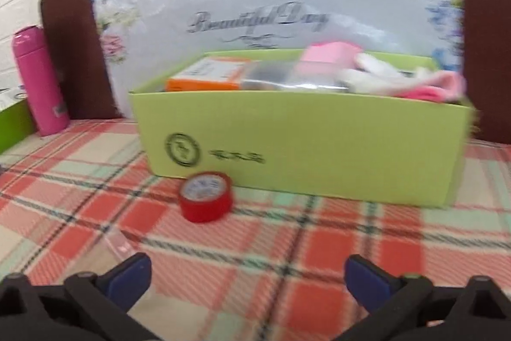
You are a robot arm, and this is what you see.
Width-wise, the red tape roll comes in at 0.042 m.
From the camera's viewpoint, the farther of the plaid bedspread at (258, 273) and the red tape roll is the red tape roll.
